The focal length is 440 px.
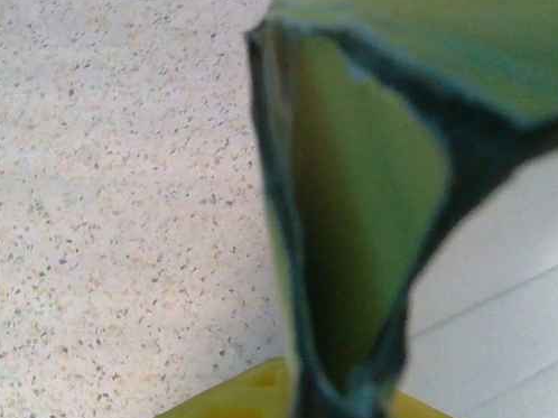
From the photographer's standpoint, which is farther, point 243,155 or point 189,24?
point 189,24

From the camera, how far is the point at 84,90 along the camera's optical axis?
280 mm

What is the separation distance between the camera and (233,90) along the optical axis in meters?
0.268

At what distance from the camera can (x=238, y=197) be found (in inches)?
9.47

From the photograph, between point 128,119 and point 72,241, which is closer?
point 72,241

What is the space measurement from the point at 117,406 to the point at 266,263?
0.098 m

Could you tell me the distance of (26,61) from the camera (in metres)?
0.294

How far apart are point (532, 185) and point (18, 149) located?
27.4 centimetres

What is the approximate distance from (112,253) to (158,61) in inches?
4.99

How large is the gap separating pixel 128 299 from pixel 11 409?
0.074 metres

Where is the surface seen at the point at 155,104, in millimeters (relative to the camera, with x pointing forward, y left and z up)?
(270, 75, 63)

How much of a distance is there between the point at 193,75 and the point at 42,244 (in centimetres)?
13.2

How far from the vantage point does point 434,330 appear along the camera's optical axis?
0.448ft

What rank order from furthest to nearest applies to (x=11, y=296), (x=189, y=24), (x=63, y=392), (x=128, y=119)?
(x=189, y=24)
(x=128, y=119)
(x=11, y=296)
(x=63, y=392)

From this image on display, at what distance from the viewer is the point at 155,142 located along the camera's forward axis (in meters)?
0.260

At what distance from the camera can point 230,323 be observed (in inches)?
8.47

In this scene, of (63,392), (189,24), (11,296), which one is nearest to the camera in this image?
(63,392)

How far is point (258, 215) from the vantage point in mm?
235

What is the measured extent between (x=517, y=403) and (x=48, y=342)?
0.695 feet

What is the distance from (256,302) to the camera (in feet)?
0.714

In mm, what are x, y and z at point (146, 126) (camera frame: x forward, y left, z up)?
(265, 79, 49)

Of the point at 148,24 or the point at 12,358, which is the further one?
the point at 148,24

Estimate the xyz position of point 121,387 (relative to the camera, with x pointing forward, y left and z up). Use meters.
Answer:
(0.209, 0.076, -0.086)
